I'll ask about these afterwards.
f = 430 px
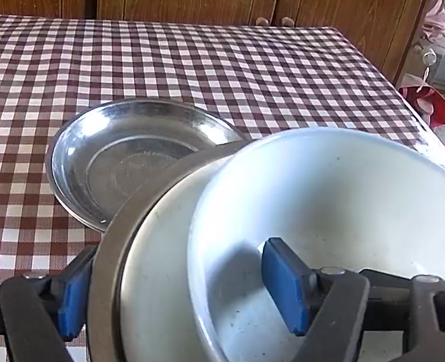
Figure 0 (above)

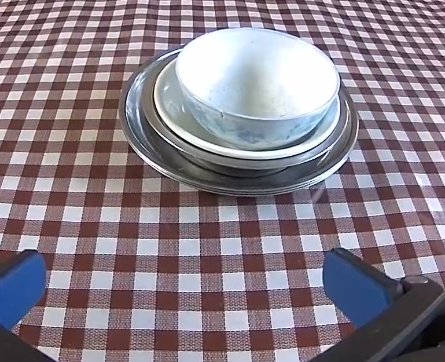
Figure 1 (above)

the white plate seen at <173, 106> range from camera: 35.3 cm.
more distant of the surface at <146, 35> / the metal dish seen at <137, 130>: The surface at <146, 35>.
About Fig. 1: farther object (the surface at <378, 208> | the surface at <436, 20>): The surface at <436, 20>.
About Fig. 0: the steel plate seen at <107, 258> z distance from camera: 11.4 cm.
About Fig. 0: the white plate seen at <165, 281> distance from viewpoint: 10.5 cm.
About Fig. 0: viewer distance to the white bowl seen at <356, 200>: 17.2 cm.
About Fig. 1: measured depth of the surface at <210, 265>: 31.1 cm.
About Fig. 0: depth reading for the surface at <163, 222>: 11.9 cm.
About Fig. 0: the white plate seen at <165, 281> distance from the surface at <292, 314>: 3.5 cm.
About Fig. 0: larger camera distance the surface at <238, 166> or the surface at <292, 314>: The surface at <238, 166>.
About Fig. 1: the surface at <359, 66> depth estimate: 49.9 cm.
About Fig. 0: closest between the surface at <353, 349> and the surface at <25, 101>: The surface at <353, 349>.
